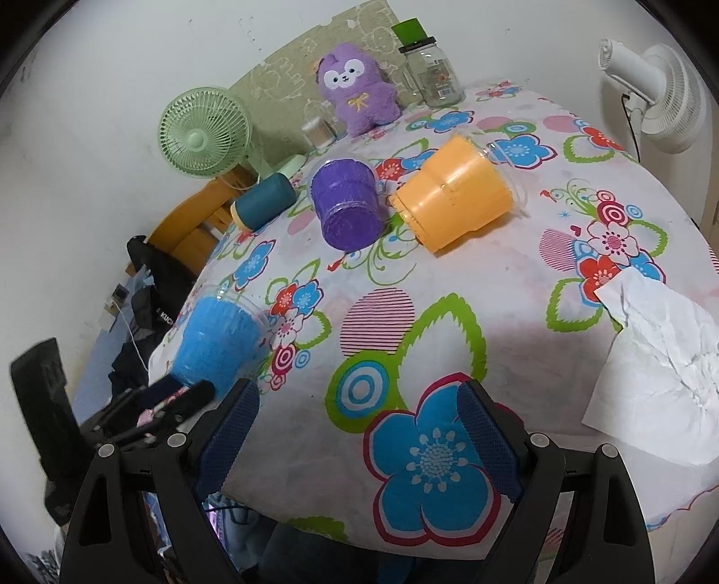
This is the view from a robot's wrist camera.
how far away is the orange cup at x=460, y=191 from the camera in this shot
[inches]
6.1 inches.
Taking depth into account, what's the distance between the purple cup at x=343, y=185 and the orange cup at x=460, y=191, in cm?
11.3 centimeters.
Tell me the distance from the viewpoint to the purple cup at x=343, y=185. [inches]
9.0 inches.
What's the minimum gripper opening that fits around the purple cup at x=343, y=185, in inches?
2.3 inches.
